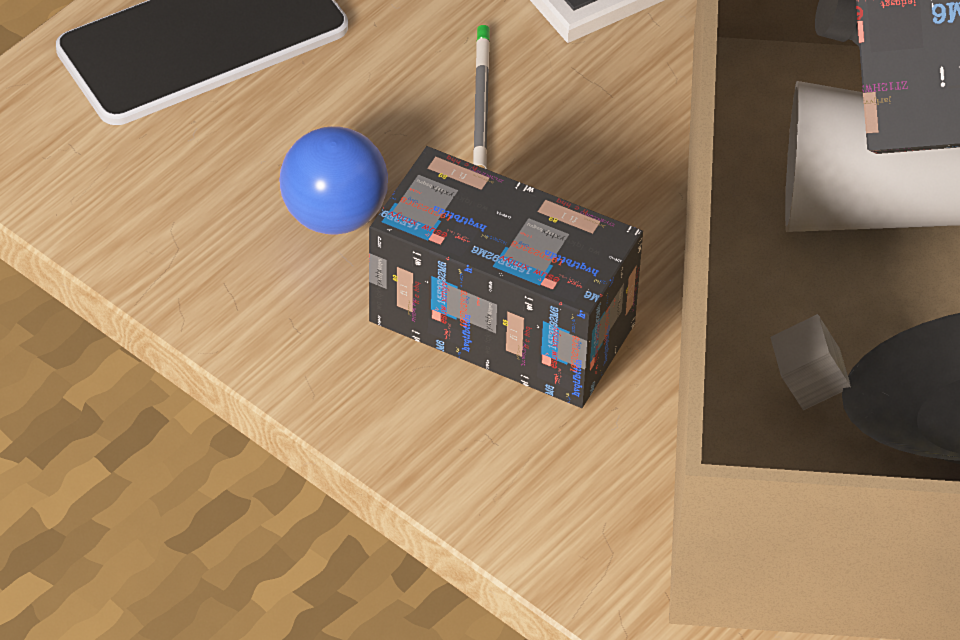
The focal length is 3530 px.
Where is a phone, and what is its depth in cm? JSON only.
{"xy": [188, 48], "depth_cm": 193.3}
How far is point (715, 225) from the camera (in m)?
1.867
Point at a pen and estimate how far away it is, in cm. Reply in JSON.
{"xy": [481, 96], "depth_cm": 191.7}
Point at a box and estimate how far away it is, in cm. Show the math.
Pixel: (504, 276)
Opposite edges: (373, 222), (632, 327)
Apparent size = sqrt((632 - 373)**2 + (327 - 222)**2) = 279 px
Physical size ~ 14.8 cm
Depth = focal length * physical size / apparent size = 3530 * 14.8 / 279 = 187.3 cm
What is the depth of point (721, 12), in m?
1.940
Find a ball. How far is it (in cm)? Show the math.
Pixel: (333, 180)
Opposite edges: (295, 142), (371, 217)
Apparent size = sqrt((371 - 295)**2 + (217 - 142)**2) = 107 px
Physical size ~ 5.6 cm
Depth = focal length * physical size / apparent size = 3530 * 5.6 / 107 = 184.7 cm
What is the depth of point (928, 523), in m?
1.632
